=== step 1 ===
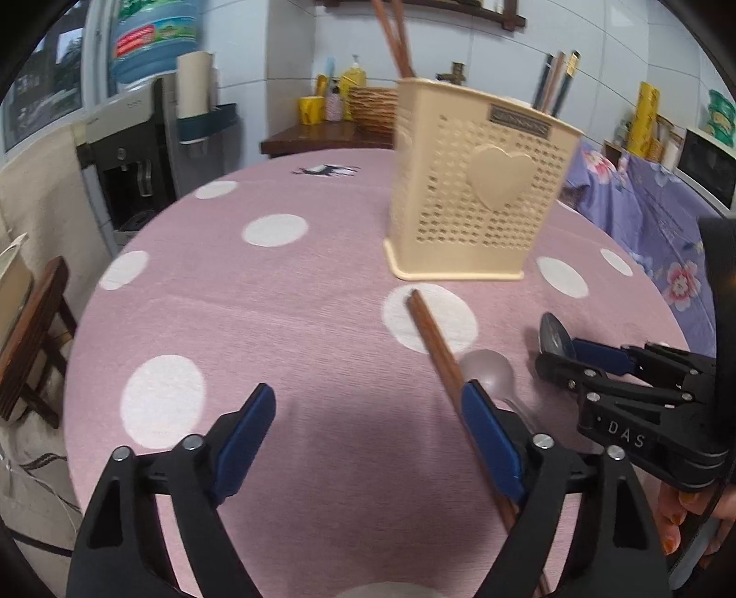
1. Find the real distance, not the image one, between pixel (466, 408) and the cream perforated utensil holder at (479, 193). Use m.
around 0.148 m
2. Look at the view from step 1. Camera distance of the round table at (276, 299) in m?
around 0.207 m
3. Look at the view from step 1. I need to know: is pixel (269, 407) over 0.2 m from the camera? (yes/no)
no
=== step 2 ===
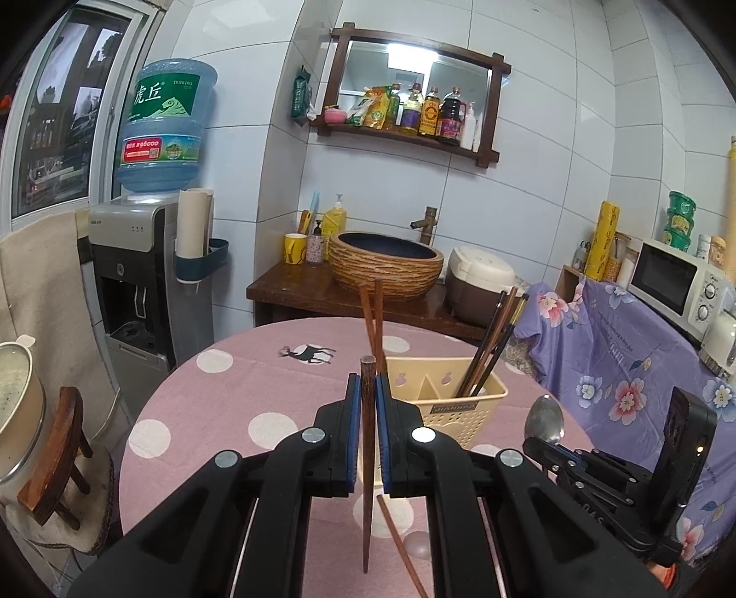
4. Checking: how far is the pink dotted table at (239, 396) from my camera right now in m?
around 0.398 m
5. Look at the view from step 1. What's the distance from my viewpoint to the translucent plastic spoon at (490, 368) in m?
around 0.174 m
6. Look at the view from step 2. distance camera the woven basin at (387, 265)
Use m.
around 0.771 m
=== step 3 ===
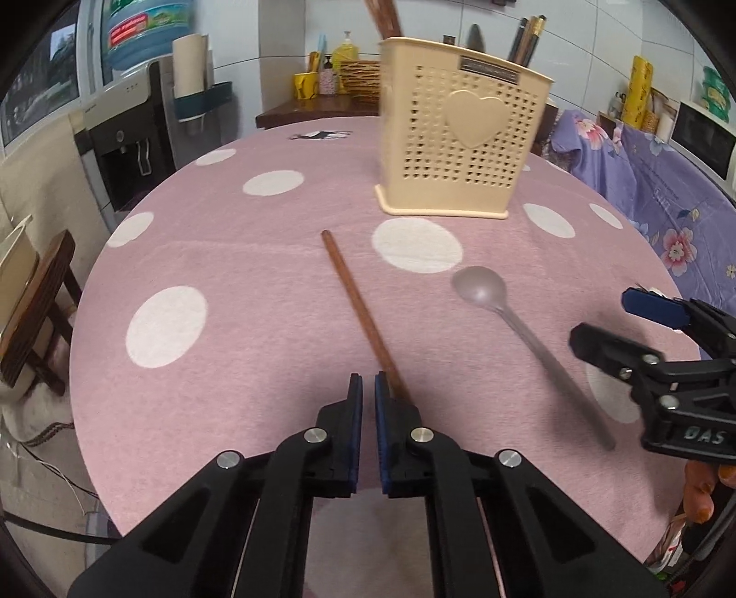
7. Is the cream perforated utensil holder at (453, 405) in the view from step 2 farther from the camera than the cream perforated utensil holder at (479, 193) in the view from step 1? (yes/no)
yes
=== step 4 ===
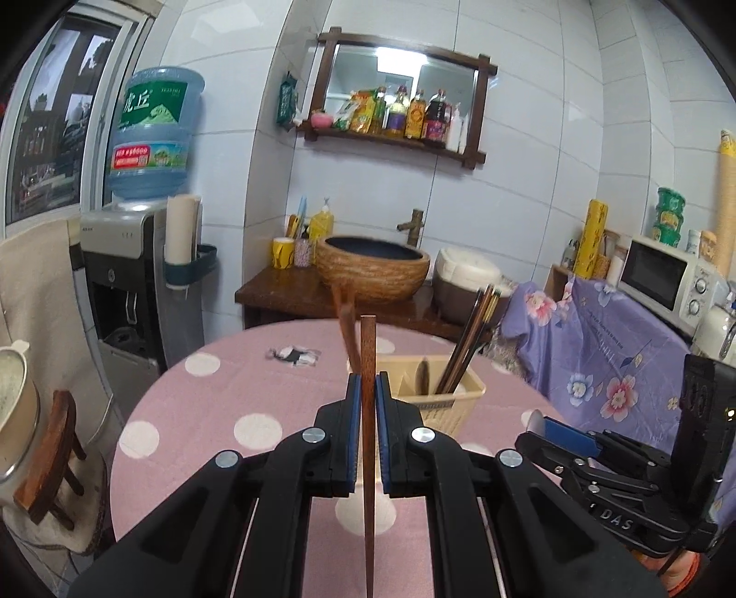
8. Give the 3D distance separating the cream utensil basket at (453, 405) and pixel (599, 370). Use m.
around 0.900 m
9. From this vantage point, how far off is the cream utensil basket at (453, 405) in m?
around 0.271 m
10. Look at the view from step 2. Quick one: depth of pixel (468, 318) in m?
around 0.787 m
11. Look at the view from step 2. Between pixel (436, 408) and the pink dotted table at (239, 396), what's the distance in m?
around 0.308 m
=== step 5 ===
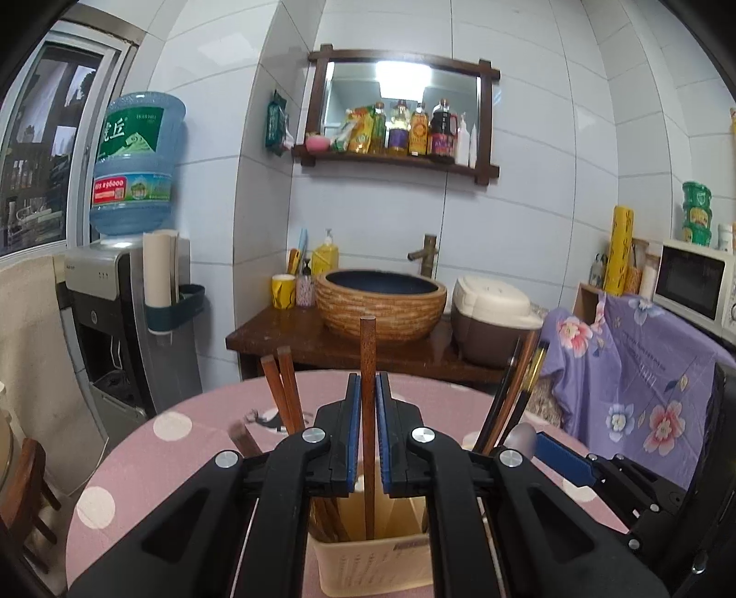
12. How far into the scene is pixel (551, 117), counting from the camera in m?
around 0.815 m
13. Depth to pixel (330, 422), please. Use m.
around 0.088 m
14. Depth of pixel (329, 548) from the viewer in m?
around 0.110 m
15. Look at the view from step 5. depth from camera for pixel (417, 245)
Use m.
around 1.044 m
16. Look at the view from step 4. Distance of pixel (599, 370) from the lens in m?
around 0.751 m
